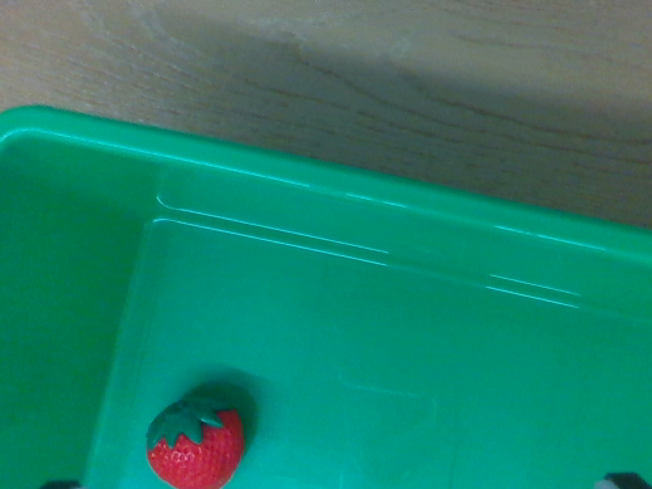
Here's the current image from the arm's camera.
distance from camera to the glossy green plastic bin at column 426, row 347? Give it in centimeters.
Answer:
39.5 cm
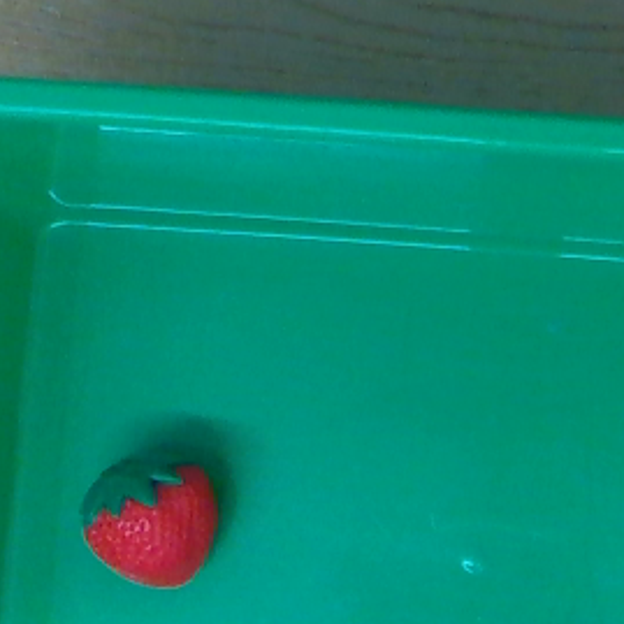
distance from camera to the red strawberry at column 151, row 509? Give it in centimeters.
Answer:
48.5 cm
